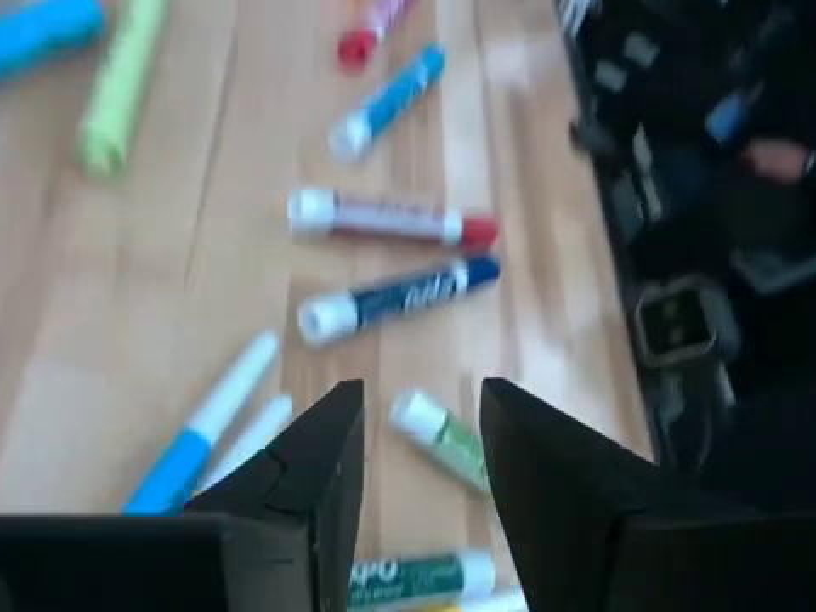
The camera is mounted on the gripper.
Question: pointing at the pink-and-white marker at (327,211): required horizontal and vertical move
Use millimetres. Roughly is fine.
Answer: left by 33 / up by 13

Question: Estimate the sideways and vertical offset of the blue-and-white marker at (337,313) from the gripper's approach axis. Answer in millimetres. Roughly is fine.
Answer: left by 27 / down by 23

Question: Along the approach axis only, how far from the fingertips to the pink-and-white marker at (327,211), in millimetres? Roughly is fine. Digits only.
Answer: 150

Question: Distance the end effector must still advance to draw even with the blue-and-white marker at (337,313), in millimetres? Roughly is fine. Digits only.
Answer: 116

